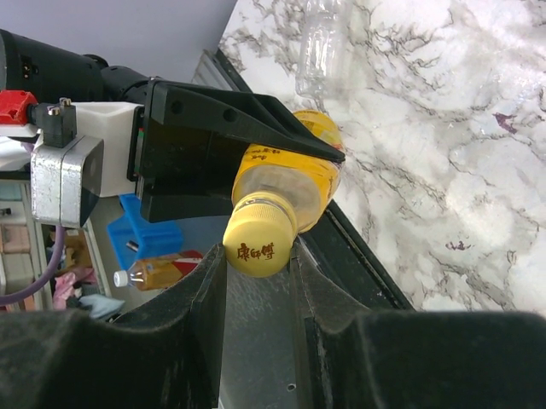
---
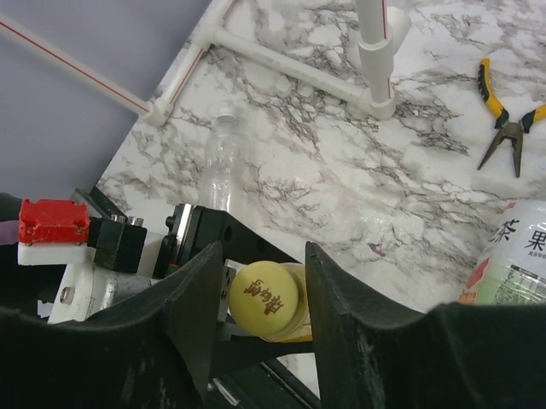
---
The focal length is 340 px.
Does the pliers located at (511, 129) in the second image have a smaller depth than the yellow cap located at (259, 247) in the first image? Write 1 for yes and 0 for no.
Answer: 0
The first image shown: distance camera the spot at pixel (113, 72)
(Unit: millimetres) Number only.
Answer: 267
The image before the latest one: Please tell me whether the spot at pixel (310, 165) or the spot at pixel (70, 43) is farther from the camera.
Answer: spot at pixel (70, 43)
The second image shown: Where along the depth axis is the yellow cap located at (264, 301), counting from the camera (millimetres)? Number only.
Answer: 129
